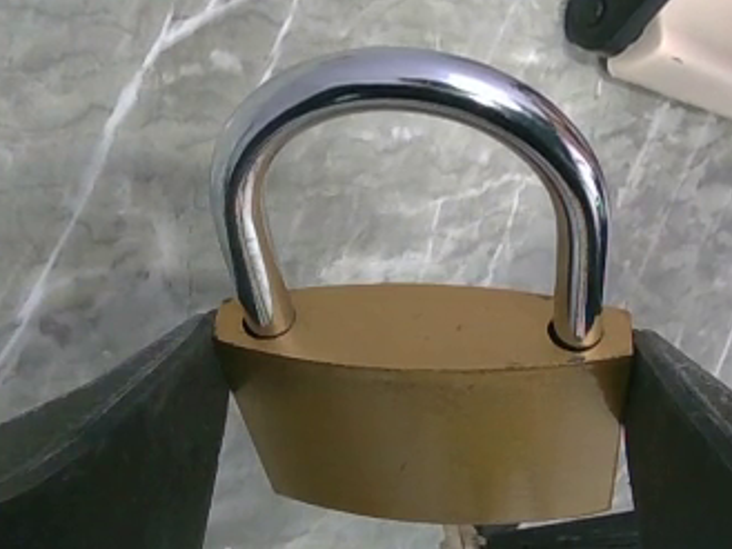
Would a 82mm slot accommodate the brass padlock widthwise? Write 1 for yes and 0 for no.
1
